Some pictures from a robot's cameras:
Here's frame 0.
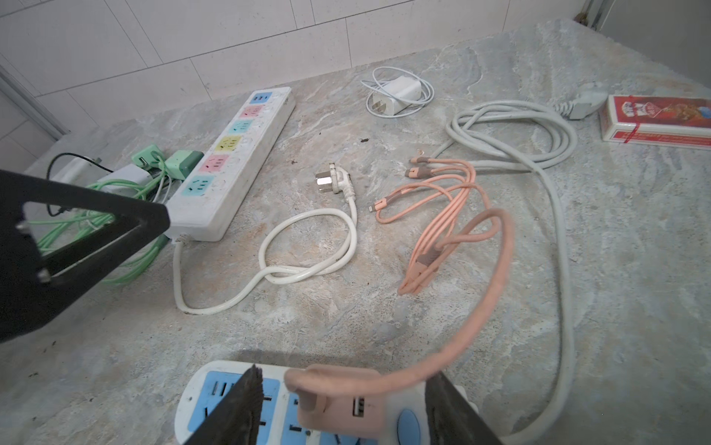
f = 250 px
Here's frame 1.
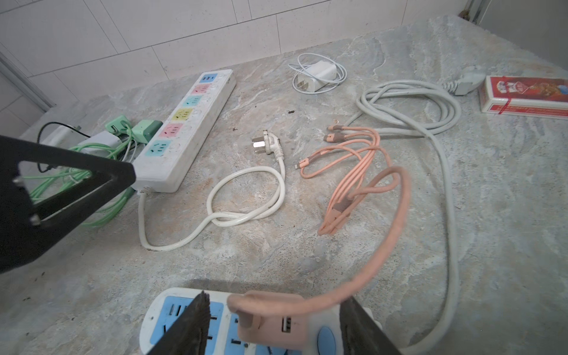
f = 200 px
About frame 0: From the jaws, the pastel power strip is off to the left as seen in the photo.
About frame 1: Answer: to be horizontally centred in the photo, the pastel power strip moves right.
